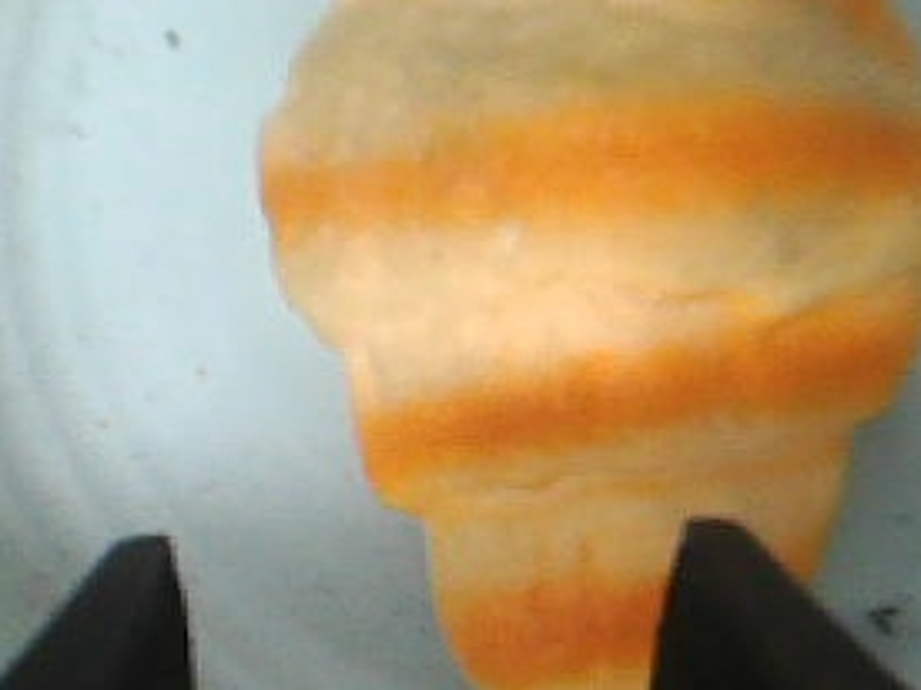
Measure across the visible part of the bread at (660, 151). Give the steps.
True size ~ 8.4 cm
Edges: (316, 324), (906, 29)
Size in the image = sqrt((906 - 316)**2 + (324 - 29)**2) = 660 px
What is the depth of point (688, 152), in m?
0.180
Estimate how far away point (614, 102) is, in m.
0.182
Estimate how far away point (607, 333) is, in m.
0.182
